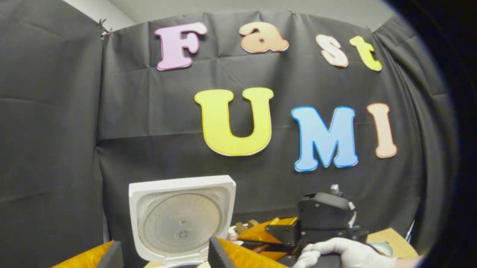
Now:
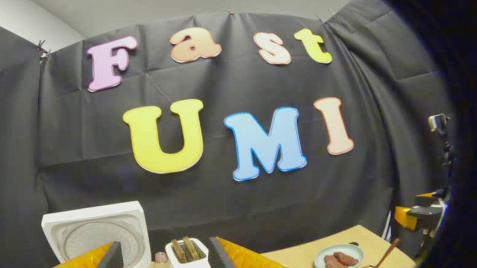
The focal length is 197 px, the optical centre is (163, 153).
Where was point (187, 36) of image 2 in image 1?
[255, 29]
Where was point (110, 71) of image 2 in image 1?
[180, 53]
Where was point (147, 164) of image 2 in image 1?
[216, 146]
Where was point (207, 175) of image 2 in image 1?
[271, 162]
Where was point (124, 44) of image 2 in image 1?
[193, 29]
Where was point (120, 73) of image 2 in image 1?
[190, 55]
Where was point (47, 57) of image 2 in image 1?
[109, 35]
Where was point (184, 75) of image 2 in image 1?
[254, 65]
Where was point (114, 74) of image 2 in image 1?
[184, 56]
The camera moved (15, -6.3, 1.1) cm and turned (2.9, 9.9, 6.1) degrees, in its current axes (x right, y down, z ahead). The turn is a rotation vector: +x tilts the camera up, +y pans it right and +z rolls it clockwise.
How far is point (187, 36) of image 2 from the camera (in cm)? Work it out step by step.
Same point in image 1: (255, 29)
Lens distortion: too large to triangulate
Depth by eye ≈ 89.0 cm
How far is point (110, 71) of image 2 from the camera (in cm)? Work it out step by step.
Same point in image 1: (180, 53)
Lens distortion: too large to triangulate
Depth by eye ≈ 93.4 cm
